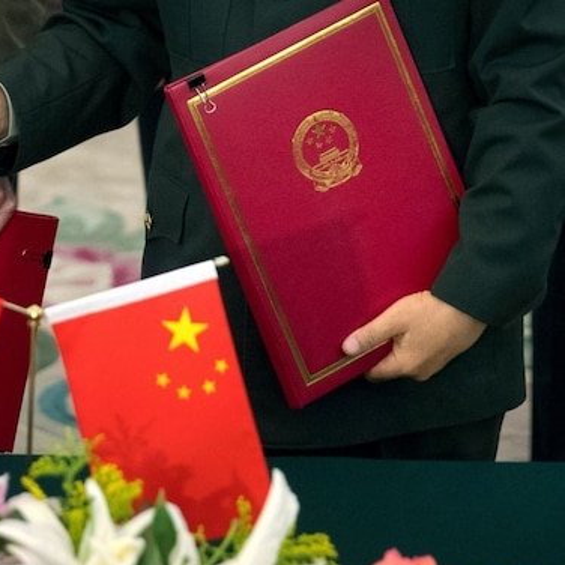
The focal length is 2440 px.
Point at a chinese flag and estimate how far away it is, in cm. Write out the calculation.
Position in the image: (166, 391)
Edge pixels: (111, 292), (232, 517)
Apparent size = √((232 − 111)² + (517 − 292)²) = 255 px
True size ≈ 20.2 cm
Depth = focal length × true size ÷ apparent size = 2440 × 20.2 ÷ 255 = 193.3 cm
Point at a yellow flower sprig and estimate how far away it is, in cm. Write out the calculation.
Position in the image: (74, 484)
Edge pixels: (32, 463), (135, 507)
Apparent size = √((135 − 32)² + (507 − 463)²) = 112 px
True size ≈ 7.9 cm
Depth = focal length × true size ÷ apparent size = 2440 × 7.9 ÷ 112 = 172.1 cm
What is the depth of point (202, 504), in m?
1.939
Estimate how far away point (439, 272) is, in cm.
229.7
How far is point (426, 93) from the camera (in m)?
2.281
